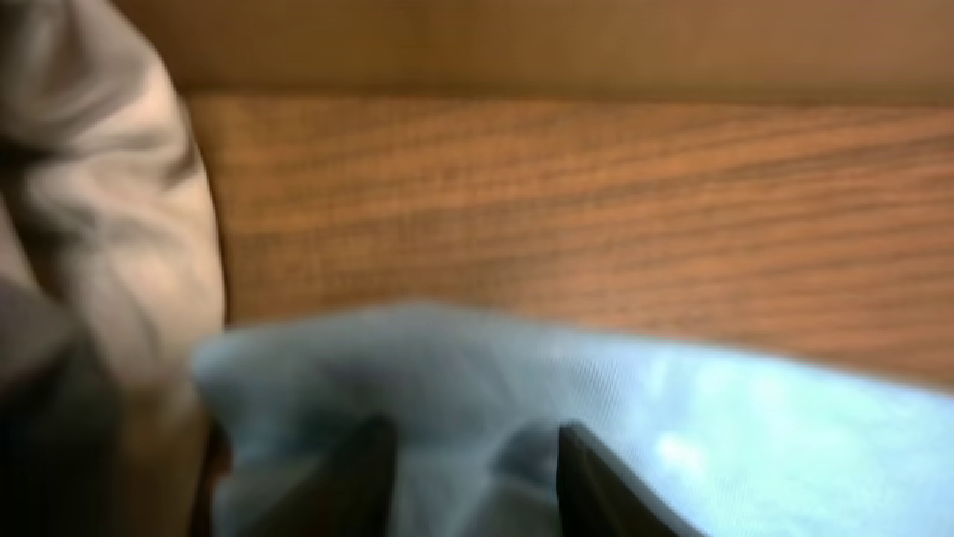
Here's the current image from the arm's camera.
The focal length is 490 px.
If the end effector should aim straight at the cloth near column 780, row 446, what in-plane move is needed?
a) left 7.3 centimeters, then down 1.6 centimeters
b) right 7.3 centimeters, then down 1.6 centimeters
b
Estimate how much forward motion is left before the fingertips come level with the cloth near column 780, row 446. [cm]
1.3 centimeters
